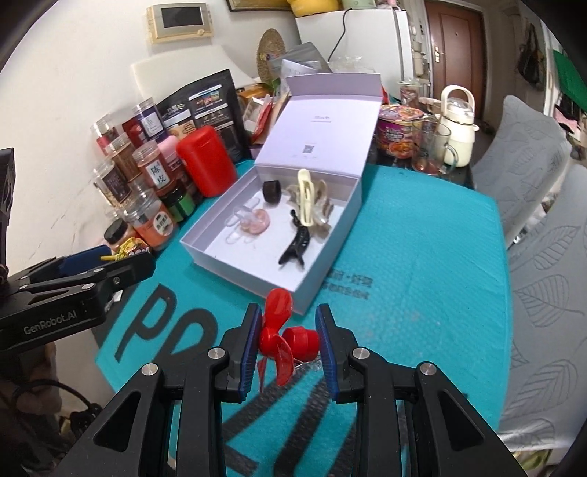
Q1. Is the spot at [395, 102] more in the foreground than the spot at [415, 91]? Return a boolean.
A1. False

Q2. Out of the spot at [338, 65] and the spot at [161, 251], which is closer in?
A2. The spot at [161, 251].

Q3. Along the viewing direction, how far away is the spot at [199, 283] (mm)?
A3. 351mm.

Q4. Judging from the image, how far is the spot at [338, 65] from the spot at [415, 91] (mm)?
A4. 275mm.

